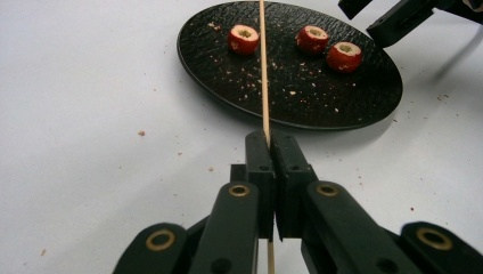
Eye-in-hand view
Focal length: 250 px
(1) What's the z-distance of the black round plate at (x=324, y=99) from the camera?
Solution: The black round plate at (x=324, y=99) sits about 20.7 centimetres away.
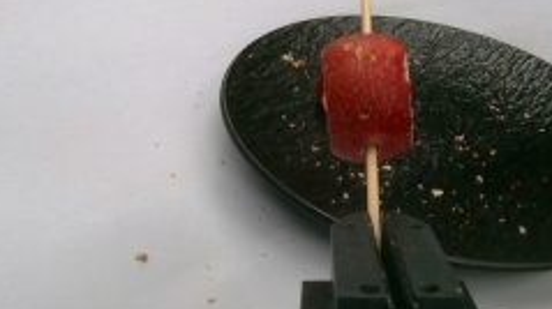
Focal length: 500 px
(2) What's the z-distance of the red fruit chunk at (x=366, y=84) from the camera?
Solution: The red fruit chunk at (x=366, y=84) sits about 9.6 centimetres away.
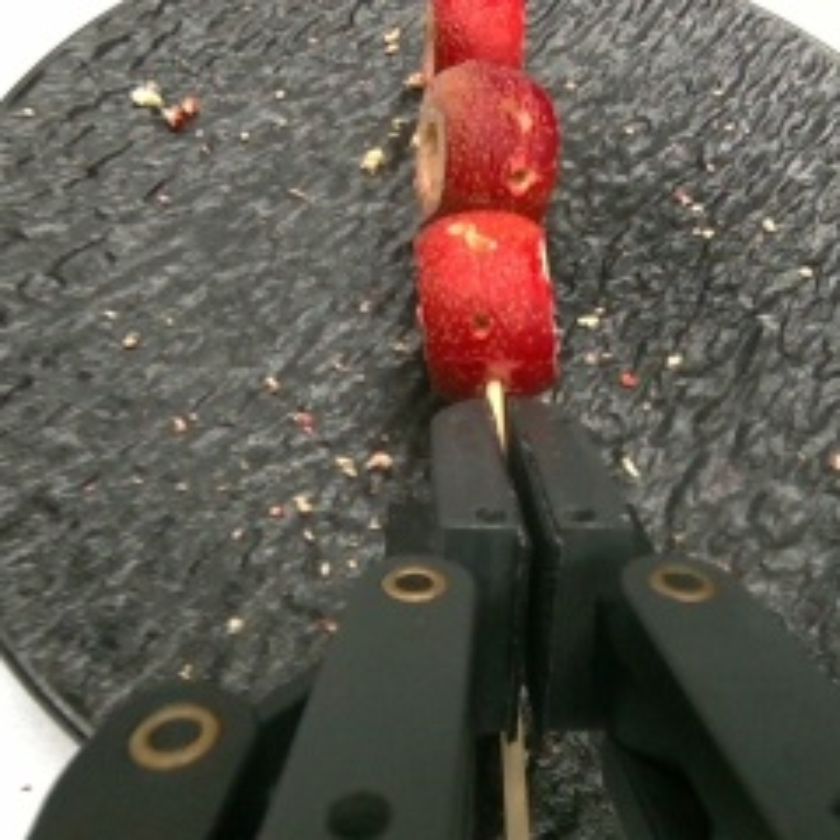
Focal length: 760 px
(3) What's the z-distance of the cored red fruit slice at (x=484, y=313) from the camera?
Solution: The cored red fruit slice at (x=484, y=313) sits about 10.6 centimetres away.
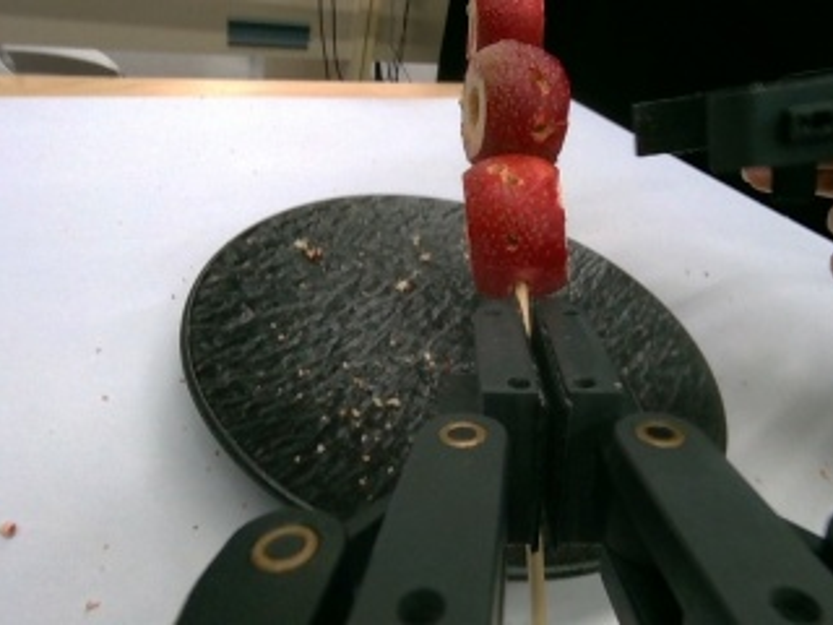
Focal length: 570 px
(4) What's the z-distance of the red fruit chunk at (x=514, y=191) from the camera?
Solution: The red fruit chunk at (x=514, y=191) sits about 10.6 centimetres away.
